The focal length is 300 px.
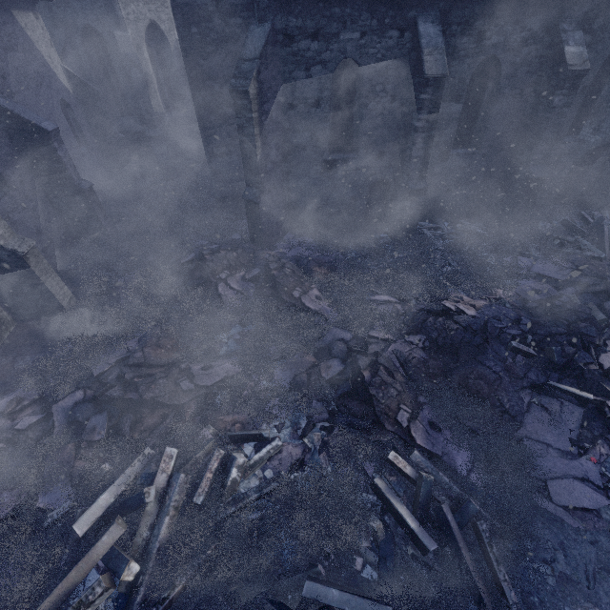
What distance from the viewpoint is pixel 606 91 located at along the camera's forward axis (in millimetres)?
10305

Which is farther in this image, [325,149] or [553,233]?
[553,233]

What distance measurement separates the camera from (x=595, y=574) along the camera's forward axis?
450cm

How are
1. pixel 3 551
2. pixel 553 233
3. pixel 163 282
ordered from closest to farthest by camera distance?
1. pixel 3 551
2. pixel 163 282
3. pixel 553 233

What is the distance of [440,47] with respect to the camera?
8078mm

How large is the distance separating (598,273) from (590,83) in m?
6.30

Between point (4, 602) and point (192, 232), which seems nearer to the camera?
point (4, 602)

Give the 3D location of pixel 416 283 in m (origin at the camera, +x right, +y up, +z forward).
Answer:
(3.33, 0.64, 9.08)

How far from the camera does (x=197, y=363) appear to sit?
721 cm

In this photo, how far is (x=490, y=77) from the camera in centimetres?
967

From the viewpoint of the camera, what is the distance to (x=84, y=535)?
488 centimetres

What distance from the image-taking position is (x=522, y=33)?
28.7 ft

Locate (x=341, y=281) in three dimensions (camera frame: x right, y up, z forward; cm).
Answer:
(110, 70, 912)

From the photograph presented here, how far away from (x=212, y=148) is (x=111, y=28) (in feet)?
26.2

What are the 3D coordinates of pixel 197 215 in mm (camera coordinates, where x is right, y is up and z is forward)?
(-4395, 3652, 12500)

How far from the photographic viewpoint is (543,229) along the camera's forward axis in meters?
11.6

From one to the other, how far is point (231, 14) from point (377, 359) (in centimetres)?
1108

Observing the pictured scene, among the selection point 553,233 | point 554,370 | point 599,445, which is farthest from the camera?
point 553,233

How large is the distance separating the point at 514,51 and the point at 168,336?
12.8m

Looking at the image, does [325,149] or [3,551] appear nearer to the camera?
[3,551]

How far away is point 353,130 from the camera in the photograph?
10039mm

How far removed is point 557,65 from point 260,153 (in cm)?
894

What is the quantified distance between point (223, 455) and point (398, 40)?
11.2 metres
